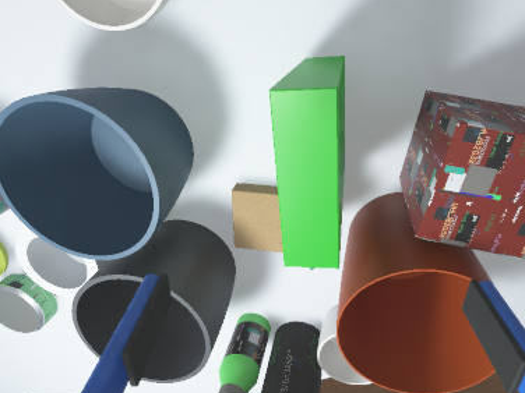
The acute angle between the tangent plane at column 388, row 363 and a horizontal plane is 88 deg.
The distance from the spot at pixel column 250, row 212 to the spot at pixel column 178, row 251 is 3.3 in.
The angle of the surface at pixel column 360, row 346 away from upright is 2 deg.
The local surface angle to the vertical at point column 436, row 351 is 3 deg.
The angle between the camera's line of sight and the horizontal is 61 deg.
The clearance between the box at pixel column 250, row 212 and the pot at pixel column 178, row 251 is 0.6 in.
